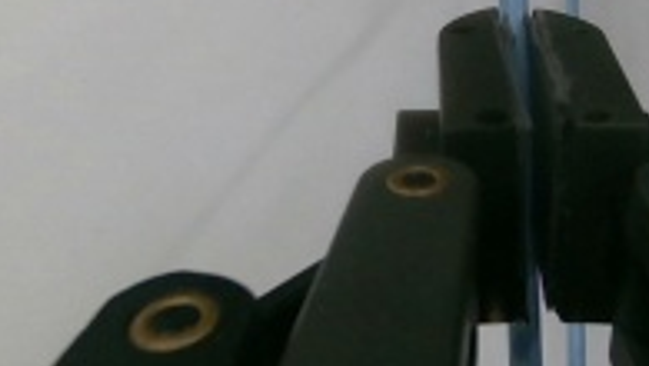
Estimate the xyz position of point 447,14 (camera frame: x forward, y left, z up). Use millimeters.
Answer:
(325, -57, 77)

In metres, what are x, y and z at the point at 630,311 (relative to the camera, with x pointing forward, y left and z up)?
(0.082, -0.036, -0.015)

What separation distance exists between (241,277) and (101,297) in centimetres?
4.6

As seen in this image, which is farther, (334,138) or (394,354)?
(334,138)

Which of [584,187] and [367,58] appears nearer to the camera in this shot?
[584,187]

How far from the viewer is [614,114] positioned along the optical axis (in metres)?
0.081

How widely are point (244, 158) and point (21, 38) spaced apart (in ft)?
0.431

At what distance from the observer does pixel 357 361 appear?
5.7 cm

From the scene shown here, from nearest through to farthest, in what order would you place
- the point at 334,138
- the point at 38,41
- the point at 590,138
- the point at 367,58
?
the point at 590,138
the point at 334,138
the point at 367,58
the point at 38,41

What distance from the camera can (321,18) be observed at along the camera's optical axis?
13.17 inches

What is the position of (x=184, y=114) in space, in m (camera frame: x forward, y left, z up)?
(0.309, 0.054, 0.028)

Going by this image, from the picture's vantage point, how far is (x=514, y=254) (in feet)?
0.289

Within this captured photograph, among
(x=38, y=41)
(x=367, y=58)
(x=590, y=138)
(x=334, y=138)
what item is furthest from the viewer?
(x=38, y=41)

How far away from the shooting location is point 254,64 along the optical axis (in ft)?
1.052

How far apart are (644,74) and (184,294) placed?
268mm

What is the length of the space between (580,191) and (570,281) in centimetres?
1.2

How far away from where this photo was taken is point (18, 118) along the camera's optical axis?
12.60 inches

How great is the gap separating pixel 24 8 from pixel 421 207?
1.098 ft

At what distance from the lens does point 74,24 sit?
13.85 inches

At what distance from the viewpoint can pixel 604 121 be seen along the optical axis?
0.081 m

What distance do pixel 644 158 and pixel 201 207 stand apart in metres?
0.215

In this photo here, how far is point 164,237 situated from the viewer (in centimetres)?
27.3

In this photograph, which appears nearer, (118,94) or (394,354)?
(394,354)
